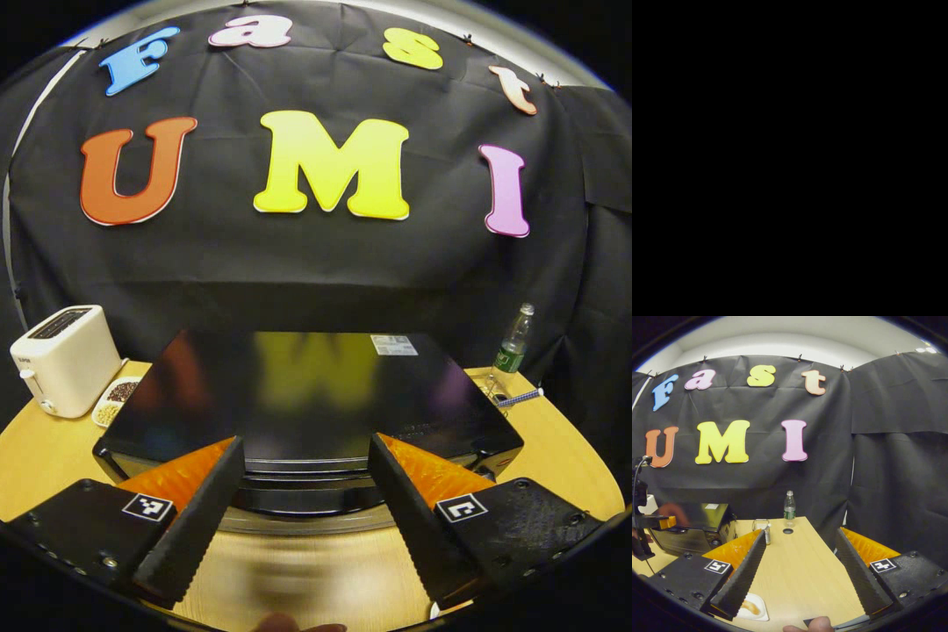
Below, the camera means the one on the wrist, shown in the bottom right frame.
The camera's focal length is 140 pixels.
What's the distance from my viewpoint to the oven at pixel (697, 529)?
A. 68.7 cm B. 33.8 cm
B
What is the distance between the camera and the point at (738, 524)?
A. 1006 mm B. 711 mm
B
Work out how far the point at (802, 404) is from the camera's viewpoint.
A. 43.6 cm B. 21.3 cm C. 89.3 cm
C
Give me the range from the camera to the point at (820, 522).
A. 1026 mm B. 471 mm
A
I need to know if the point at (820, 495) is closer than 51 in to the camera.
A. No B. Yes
B
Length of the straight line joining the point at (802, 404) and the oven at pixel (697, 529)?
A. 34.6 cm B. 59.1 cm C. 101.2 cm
C
